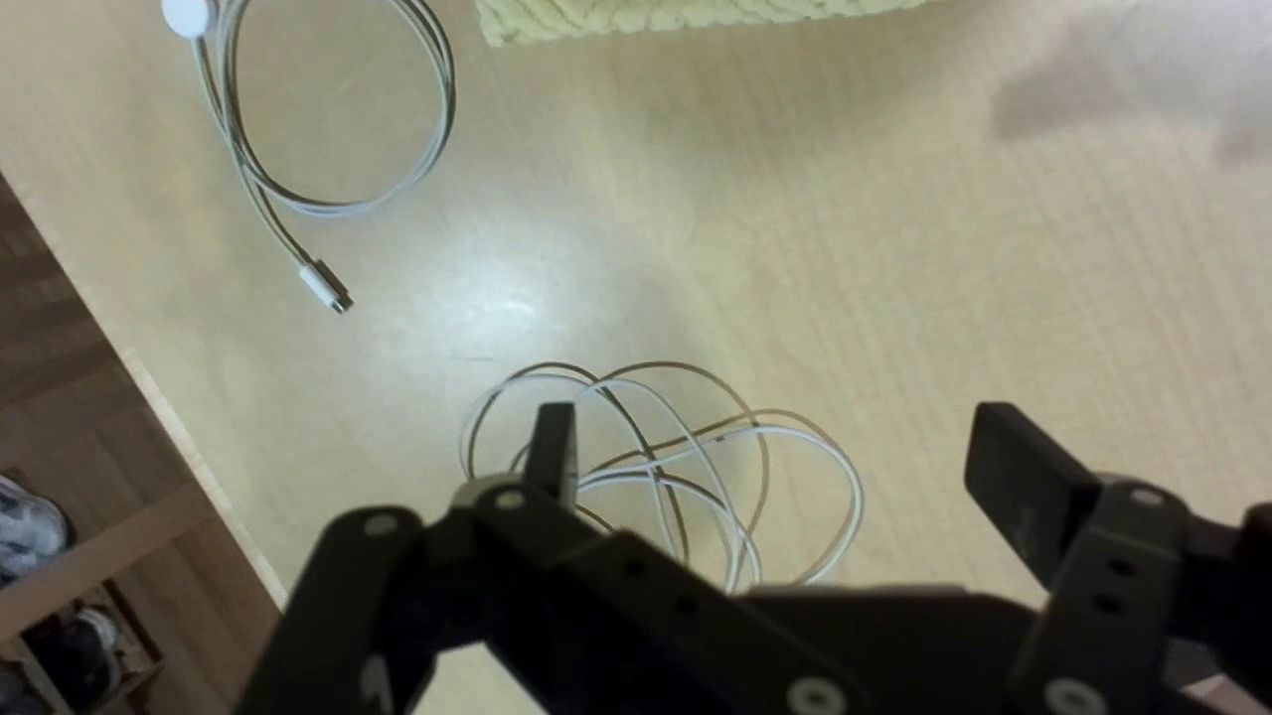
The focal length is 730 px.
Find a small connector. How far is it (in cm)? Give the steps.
Location: (320, 279)
Edge pixels: (306, 263), (346, 310)
Size in pixels = sqrt((346 - 306)^2 + (310 - 263)^2) = 62 px
Actual size: about 3.4 cm
Distance from the camera = focal length * actual size / size in pixels = 730 * 3.4 / 62 = 40.0 cm
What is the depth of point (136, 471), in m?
1.599
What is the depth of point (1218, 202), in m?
0.304
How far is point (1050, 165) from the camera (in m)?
0.315
